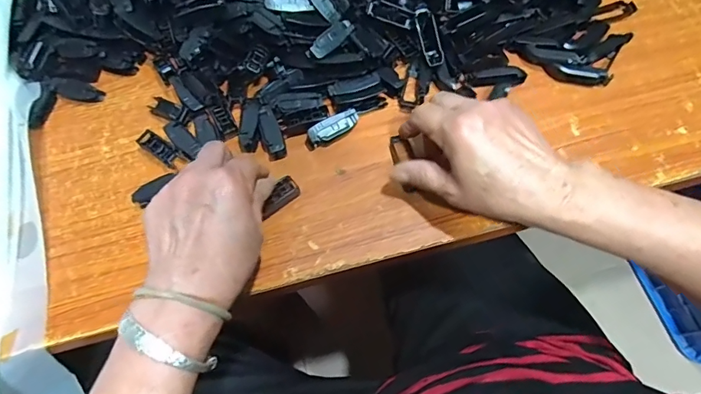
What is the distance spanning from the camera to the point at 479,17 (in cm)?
41.8

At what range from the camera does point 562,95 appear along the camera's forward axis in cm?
41.4

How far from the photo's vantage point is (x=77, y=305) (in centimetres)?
36.6

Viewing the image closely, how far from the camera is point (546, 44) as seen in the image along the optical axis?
41.6 cm

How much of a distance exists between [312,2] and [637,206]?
1.034 ft

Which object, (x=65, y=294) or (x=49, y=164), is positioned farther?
(x=49, y=164)

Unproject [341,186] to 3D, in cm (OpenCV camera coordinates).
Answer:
(-0.8, -1.0, 39.2)

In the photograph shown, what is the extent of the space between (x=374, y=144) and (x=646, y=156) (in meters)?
0.236

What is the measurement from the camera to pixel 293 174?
0.400m

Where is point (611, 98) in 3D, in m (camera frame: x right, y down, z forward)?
(0.238, -0.090, 0.407)

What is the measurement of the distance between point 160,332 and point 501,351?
0.890 ft

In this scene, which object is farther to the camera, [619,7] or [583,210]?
[619,7]

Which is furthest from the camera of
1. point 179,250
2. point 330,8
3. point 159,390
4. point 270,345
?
point 270,345

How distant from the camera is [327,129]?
1.305 feet

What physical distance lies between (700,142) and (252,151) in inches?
15.54

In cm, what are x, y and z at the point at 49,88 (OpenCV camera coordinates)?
(-29.4, -10.6, 43.4)

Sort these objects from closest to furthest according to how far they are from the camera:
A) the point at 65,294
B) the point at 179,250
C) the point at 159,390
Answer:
the point at 159,390
the point at 179,250
the point at 65,294

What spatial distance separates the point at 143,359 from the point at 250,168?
0.140 metres

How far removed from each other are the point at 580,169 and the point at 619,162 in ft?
0.381

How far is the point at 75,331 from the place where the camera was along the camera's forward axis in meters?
0.360

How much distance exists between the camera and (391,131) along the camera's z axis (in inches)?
16.00

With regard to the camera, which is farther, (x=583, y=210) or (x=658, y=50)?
(x=658, y=50)

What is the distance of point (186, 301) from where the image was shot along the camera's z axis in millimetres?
267
